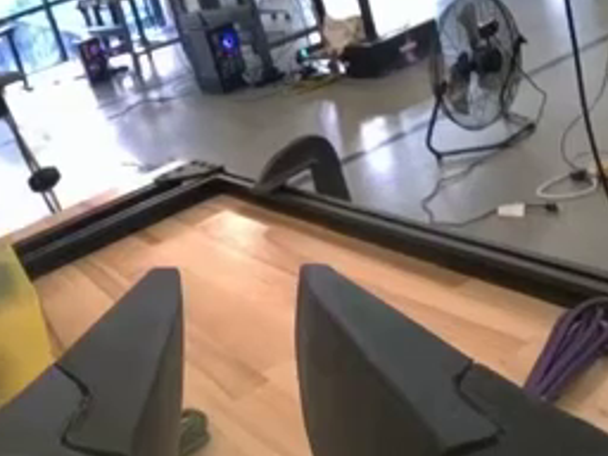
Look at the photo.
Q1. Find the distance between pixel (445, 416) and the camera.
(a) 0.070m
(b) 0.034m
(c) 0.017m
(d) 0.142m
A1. (a)

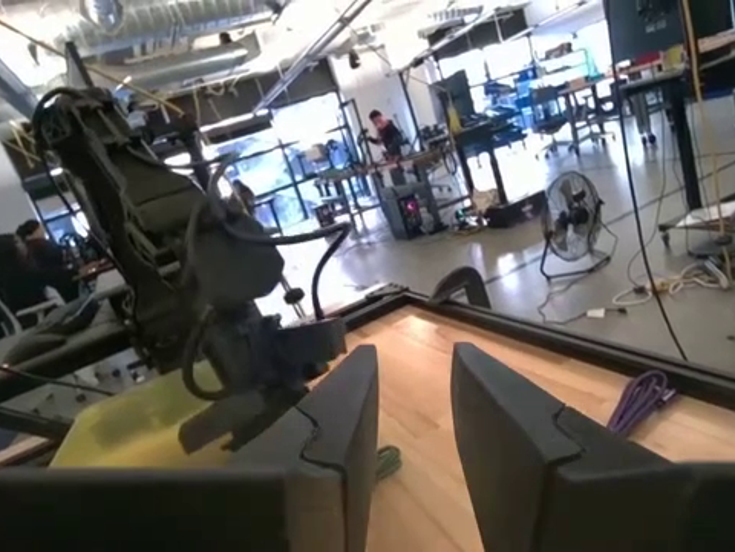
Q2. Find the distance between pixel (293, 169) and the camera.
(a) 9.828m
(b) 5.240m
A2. (b)

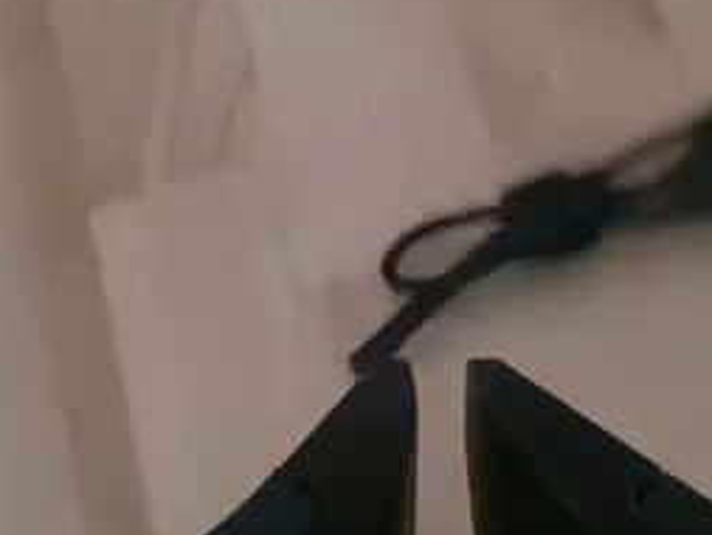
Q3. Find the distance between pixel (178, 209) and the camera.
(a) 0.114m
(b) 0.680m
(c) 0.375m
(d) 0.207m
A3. (d)

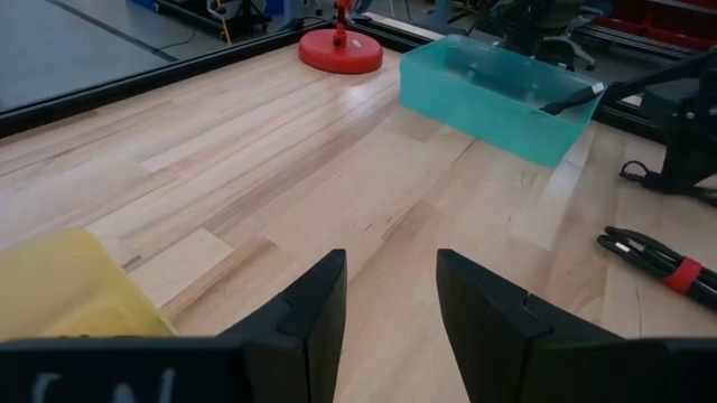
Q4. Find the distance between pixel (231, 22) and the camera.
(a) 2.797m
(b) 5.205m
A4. (a)

